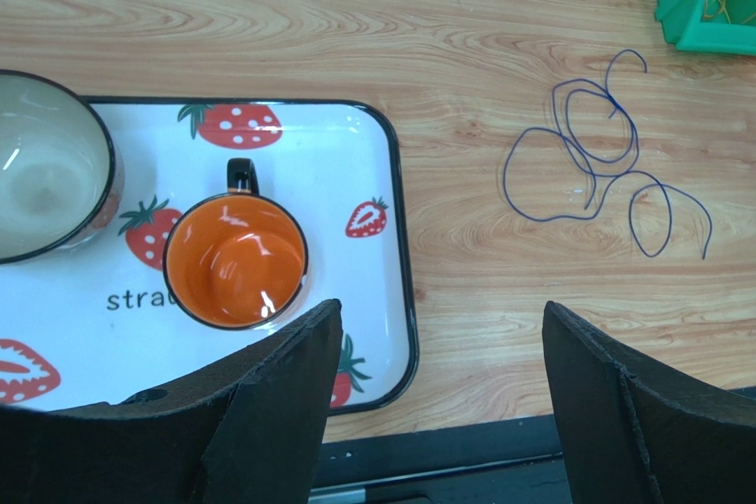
Operator: How should the gripper move sideways to get away from the strawberry-print tray at (94, 337): to the left or to the right?
Robot: Right.
Operator: Gripper stays still; the orange mug at (234, 261) moves. Left or right in the image to align?
Robot: Right.
Operator: Picture the gripper moving 10 cm forward the way it points: would its fingertips end up short of the orange mug at (234, 261)?
Robot: Yes.
Operator: Starting from the strawberry-print tray at (94, 337), which way in the image do you go to reach the orange mug at (234, 261): up or down?
Robot: Up.
Operator: Would the fingertips undershoot the level of the strawberry-print tray at (94, 337) were the gripper moved 5 cm forward along its axis?
Robot: Yes.
